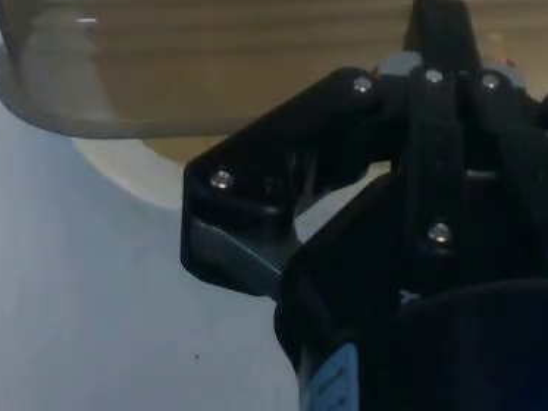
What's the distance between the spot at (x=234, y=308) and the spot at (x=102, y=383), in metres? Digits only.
0.109
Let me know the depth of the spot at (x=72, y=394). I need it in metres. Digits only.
0.617
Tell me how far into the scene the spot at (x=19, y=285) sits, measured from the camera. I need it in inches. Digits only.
23.6
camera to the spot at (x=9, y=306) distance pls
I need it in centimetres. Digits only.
60.6
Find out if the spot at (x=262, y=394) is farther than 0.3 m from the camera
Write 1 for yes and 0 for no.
1
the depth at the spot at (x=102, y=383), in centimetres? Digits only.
61.0
